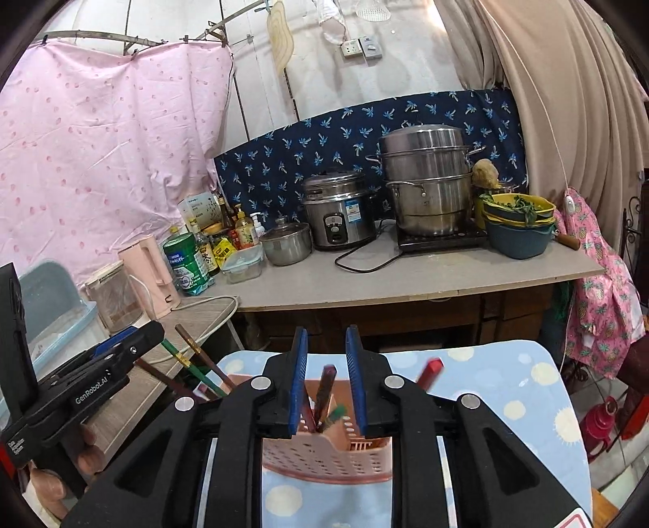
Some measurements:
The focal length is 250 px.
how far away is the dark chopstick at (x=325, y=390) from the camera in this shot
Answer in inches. 6.0 inches
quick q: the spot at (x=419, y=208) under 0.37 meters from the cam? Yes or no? No
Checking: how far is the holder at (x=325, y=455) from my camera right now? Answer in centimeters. 20.0 centimeters
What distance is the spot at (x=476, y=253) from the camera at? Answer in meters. 0.641 meters
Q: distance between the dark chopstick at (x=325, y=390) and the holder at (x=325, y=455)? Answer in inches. 4.5 inches
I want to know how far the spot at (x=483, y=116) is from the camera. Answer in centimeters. 72.6 centimeters
